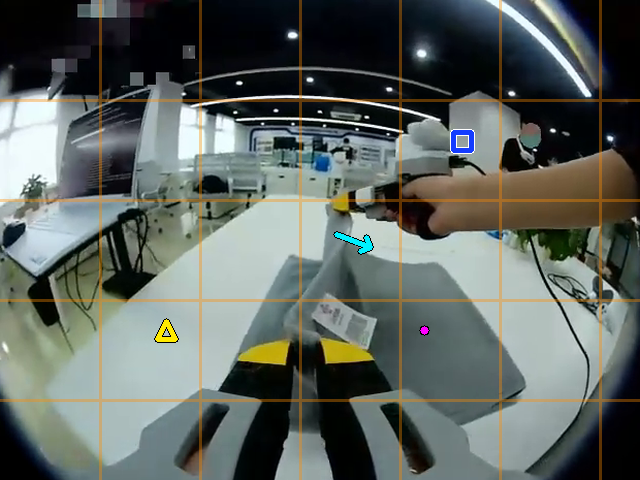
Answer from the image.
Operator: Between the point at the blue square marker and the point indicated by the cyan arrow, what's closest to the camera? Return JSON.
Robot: {"result": "point indicated by the cyan arrow"}
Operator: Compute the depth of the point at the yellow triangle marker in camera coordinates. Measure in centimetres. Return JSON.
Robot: {"result_cm": 20.9}
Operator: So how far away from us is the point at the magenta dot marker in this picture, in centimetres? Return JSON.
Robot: {"result_cm": 26.4}
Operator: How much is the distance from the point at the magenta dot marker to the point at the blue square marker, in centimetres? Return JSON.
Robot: {"result_cm": 401.8}
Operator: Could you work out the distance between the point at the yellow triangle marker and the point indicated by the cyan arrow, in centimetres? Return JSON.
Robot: {"result_cm": 47.3}
